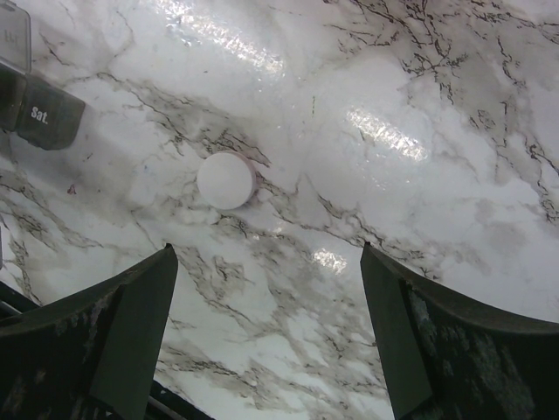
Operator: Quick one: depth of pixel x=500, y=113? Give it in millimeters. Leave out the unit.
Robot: 211
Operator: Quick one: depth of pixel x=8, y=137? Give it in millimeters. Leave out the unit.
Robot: 257
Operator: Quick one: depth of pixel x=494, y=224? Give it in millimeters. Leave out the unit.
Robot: 225
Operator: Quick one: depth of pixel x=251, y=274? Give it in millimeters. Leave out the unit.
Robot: 255
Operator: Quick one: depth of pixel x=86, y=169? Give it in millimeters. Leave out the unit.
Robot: 254
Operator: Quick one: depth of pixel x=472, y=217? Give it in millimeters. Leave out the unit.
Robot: 226
